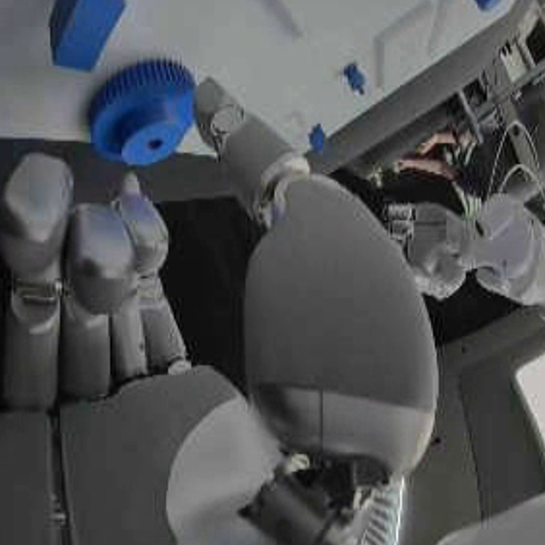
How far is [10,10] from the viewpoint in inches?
1.30

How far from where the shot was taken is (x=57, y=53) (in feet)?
0.13

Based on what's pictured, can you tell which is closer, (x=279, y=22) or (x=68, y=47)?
(x=68, y=47)

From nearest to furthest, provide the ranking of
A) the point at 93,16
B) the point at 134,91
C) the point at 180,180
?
the point at 93,16 < the point at 134,91 < the point at 180,180

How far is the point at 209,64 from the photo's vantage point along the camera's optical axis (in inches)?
4.48

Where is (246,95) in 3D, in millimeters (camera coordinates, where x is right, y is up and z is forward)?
(-14, 95, 161)

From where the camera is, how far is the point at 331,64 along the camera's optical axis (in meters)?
0.18

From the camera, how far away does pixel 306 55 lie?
0.15 meters

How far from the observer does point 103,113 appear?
85 millimetres

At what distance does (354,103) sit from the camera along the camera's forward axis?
11.11 inches

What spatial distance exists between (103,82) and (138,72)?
0.02 metres

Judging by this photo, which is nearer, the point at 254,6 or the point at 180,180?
the point at 254,6

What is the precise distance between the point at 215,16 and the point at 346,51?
0.12 meters

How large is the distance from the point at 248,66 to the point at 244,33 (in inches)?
1.04

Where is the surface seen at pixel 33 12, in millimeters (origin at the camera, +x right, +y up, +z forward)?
(-70, 65, 40)

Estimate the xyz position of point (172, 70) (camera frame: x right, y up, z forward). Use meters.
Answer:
(-0.041, 0.073, 0.096)

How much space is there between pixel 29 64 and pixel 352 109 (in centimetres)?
32.8

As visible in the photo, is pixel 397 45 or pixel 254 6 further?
pixel 397 45

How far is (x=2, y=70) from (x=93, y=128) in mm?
47

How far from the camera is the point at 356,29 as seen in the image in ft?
0.48

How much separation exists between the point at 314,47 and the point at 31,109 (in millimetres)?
164

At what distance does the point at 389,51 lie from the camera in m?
0.18

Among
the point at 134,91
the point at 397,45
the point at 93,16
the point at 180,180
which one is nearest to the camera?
the point at 93,16
